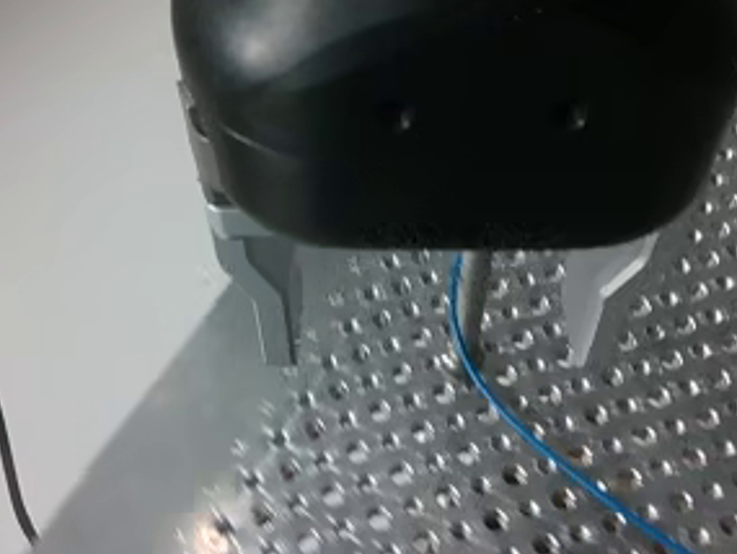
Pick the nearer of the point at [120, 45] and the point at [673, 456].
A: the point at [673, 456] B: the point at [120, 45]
A
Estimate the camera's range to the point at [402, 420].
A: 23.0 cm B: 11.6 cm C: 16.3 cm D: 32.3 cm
D
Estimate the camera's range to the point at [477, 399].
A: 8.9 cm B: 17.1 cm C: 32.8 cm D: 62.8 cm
C
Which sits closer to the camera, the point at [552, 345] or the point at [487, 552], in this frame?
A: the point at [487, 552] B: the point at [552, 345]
A
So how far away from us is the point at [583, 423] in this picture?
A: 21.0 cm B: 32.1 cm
B
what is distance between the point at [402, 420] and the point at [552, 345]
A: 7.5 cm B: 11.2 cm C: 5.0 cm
A
